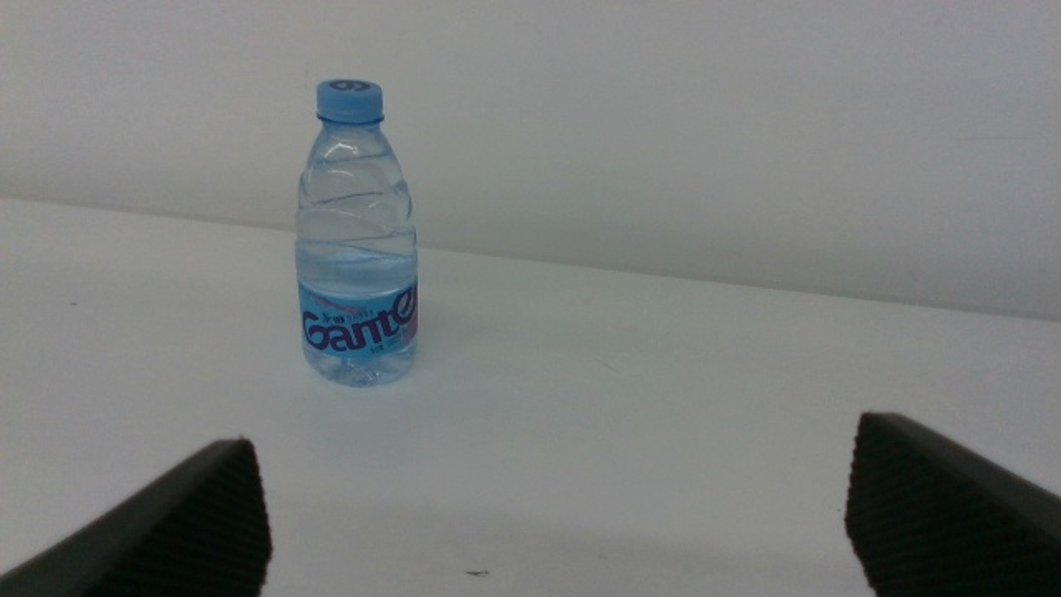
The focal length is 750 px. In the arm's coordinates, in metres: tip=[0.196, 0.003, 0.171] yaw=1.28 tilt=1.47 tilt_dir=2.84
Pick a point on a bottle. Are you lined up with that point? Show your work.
Bottle: pixel (358, 249)
Where the gripper would land if lowered vertically: below the image
Offset right in the image ~ -0.088 m
Offset up in the image ~ 0.265 m
Image right, in the arm's axes = (cos(yaw), sin(yaw)) = (cos(1.28), sin(1.28)) = (0.287, 0.958)
Image up, in the arm's axes = (-sin(yaw), cos(yaw)) = (-0.958, 0.287)
Move = offset right * image right + offset up * image up = -0.088 * (0.287, 0.958) + 0.265 * (-0.958, 0.287) = (-0.279, -0.008) m
New position = tip + move = (0.196, 0.003) + (-0.279, -0.008) = (-0.083, -0.005) m
Length of the move = sqrt((-0.279)**2 + (-0.008)**2) = 0.279 m
Lined up (within 0.02 m)? 0.279 >= 0.02, so no
